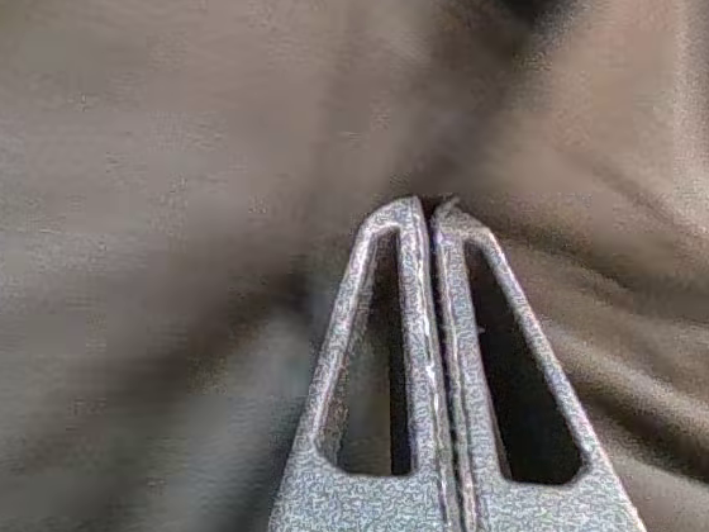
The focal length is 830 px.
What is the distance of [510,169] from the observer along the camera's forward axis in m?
0.136

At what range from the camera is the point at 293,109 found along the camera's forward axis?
12.0 cm

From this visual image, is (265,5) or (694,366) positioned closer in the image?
(265,5)

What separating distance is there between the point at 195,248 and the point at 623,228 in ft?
0.258

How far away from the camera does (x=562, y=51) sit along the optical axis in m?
0.137

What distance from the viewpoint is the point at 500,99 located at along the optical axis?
136 mm

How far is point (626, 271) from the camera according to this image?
15.2 centimetres

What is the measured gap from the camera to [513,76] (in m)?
0.137

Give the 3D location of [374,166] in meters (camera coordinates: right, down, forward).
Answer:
(0.003, -0.015, 0.127)

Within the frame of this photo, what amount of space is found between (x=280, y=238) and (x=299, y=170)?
11mm

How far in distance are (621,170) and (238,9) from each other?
0.239 feet

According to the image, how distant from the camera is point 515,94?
0.447 feet

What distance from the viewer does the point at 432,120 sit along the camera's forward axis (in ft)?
0.435

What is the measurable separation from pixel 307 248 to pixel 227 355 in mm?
20

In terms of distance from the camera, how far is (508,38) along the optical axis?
13.8 cm

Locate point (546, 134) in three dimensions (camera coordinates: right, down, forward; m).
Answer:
(0.032, -0.022, 0.138)

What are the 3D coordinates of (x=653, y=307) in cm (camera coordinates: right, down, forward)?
(5.7, 0.8, 15.8)

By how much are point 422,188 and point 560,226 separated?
28mm

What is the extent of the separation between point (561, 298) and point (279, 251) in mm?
56
